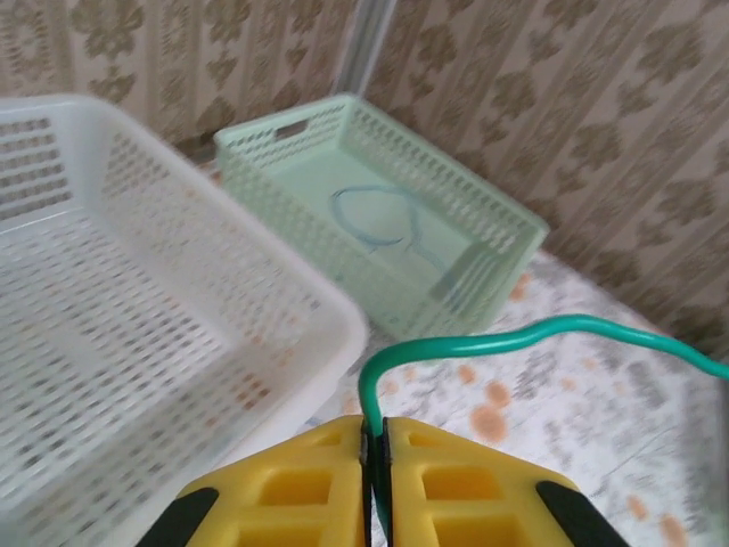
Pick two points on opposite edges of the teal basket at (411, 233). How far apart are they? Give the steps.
Real size ≈ 33.7 cm
Opposite edges: (242, 124), (504, 302)
Size in the image = √((504 − 242)² + (302 − 124)²) = 317 px
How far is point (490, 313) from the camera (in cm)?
41.6
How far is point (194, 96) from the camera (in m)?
0.525
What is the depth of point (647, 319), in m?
0.700
